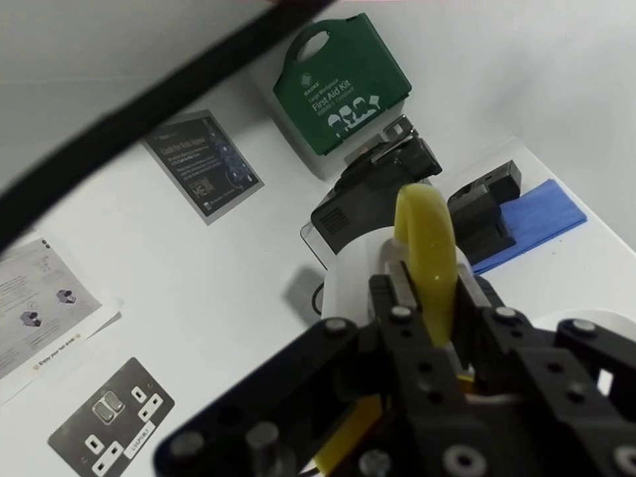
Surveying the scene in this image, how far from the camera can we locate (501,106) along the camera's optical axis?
4.223 feet

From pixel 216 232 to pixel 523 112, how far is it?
0.95 m

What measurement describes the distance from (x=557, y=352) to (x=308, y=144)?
4.357 feet

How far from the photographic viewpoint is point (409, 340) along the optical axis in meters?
0.11

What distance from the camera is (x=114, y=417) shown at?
536 millimetres

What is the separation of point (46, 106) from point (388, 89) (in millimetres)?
864

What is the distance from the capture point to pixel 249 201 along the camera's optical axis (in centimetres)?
104.5

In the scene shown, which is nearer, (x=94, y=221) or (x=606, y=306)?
(x=606, y=306)

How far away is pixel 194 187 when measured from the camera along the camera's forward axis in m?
0.90

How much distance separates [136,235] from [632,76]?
1287 millimetres

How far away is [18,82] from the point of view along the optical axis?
0.69 metres

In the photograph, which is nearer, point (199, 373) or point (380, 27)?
point (199, 373)

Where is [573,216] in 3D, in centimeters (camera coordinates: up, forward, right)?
(3.3, 68.7, 39.7)

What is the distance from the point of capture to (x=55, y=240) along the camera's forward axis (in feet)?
1.97

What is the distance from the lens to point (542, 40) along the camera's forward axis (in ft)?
3.91

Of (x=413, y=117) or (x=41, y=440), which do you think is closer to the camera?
(x=41, y=440)

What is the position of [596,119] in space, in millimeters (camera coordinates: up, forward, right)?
(334, 1242, 784)

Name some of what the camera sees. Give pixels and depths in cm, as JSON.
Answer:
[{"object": "blue cloth", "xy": [542, 218], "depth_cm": 74.9}, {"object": "coffee machine", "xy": [354, 206], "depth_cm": 77.2}]
